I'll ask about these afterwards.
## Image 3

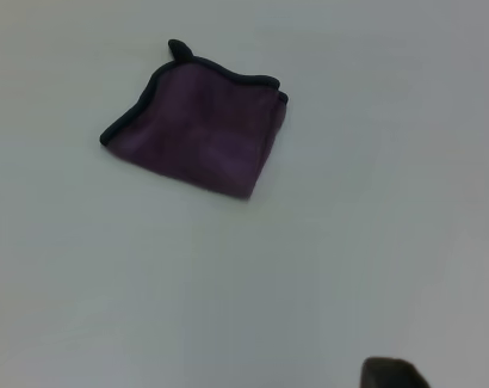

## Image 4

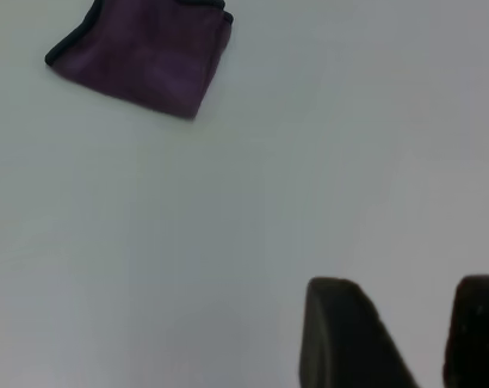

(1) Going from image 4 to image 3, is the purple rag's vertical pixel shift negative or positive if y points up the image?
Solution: Negative.
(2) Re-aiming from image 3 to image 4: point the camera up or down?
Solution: Down.
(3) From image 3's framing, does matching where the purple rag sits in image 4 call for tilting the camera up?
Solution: No.
